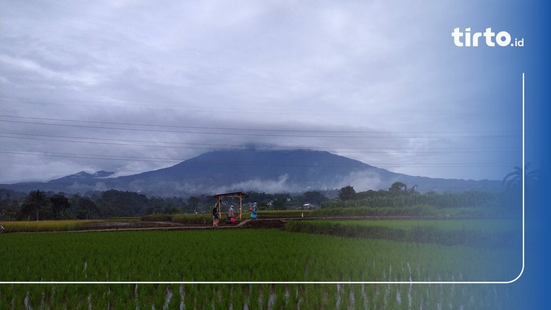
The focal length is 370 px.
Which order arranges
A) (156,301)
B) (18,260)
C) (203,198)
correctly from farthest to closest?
(203,198) > (18,260) > (156,301)

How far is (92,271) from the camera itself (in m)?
10.4

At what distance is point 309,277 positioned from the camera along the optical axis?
30.9 ft

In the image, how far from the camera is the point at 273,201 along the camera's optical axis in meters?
19.0

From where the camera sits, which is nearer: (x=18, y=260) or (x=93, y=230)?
(x=18, y=260)

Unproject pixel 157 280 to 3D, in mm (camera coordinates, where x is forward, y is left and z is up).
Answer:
(9312, 2977, -3181)

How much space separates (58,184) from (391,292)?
11113 millimetres

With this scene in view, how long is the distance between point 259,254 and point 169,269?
3716 millimetres

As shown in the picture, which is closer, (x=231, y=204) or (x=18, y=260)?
(x=18, y=260)

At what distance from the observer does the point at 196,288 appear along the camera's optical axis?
8602mm

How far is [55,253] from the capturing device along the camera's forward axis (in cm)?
1365

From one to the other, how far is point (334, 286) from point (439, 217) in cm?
972

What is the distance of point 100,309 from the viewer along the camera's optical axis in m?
7.31

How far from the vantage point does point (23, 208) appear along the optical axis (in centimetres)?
2450

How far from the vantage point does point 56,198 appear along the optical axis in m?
25.7

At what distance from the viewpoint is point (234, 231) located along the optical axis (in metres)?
23.6

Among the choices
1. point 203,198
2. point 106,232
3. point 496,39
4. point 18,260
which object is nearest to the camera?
point 496,39

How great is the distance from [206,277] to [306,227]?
14.6 m

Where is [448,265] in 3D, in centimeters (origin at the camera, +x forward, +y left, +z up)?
(1063, -500, -318)

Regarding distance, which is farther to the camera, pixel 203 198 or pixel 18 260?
pixel 203 198

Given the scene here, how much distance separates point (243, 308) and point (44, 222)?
25.0 meters

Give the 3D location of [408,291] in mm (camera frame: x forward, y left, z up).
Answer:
(8555, -3085, -3185)

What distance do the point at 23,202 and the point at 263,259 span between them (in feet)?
63.6
